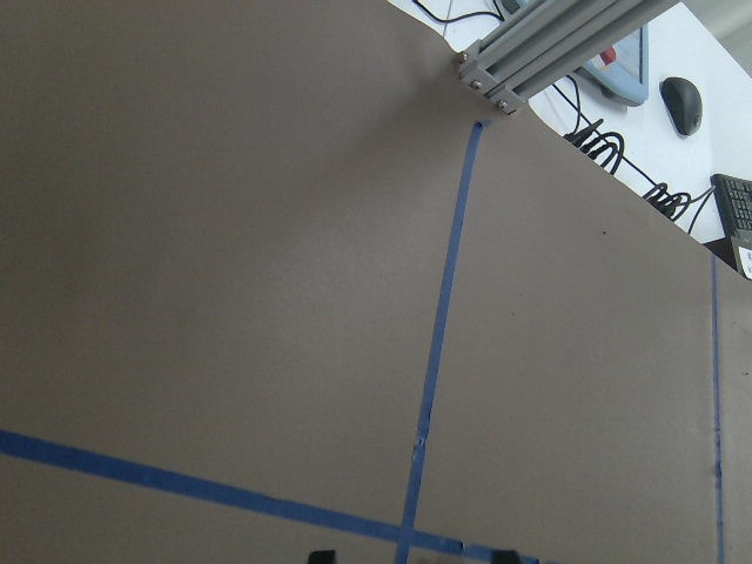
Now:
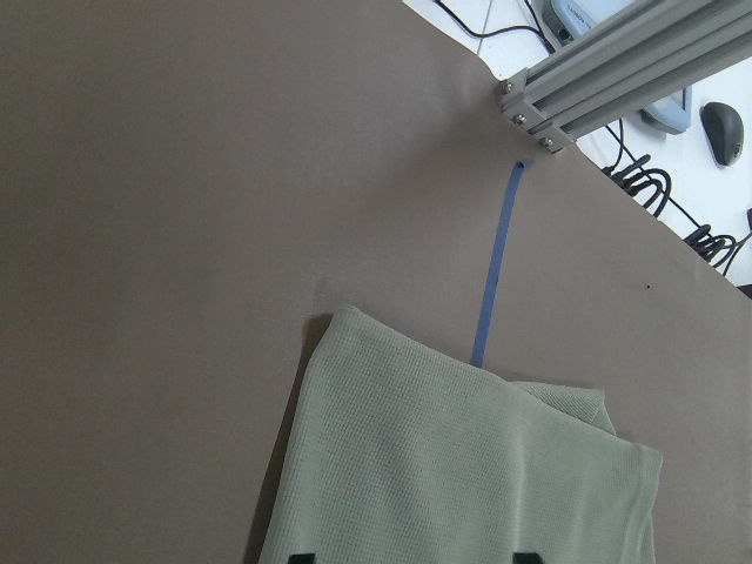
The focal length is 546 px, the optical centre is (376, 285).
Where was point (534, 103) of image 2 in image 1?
[487, 69]
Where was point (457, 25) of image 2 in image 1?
[422, 12]
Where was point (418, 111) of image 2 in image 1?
[385, 78]
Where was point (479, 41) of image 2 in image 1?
[444, 26]
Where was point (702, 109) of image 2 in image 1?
[661, 85]
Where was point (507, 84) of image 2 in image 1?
[463, 54]
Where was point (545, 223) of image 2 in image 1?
[505, 177]
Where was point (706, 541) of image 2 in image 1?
[670, 459]
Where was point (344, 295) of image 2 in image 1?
[326, 232]
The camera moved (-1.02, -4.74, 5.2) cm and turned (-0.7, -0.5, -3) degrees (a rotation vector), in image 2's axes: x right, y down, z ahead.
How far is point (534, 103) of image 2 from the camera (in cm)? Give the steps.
In image 1: (487, 69)
Lens distortion: small
With the camera's turn undone = (487, 69) rotated by (0.7, 0.5, 3) degrees = (504, 67)
Disparity in y = 67 − 103 = -36 px
Pixels from centre = 67 − 285 = -218 px
Depth = (focal length × move down − pixels from centre × move ahead) / disparity = (546 × (-4.74) − (-218) × 5.2) / (-36) = (-2588.04 − (-1133.6)) / (-36) = -1454.44 / (-36) = 40.4 cm
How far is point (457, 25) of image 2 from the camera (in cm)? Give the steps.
In image 1: (422, 12)
Lens distortion: small
With the camera's turn undone = (422, 12) rotated by (0.7, 0.5, 3) degrees = (442, 6)
Disparity in y = 6 − 25 = -19 px
Pixels from centre = 6 − 285 = -279 px
Depth = (focal length × move down − pixels from centre × move ahead) / disparity = (546 × (-4.74) − (-279) × 5.2) / (-19) = (-2588.04 − (-1450.8)) / (-19) = -1137.24 / (-19) = 59.9 cm
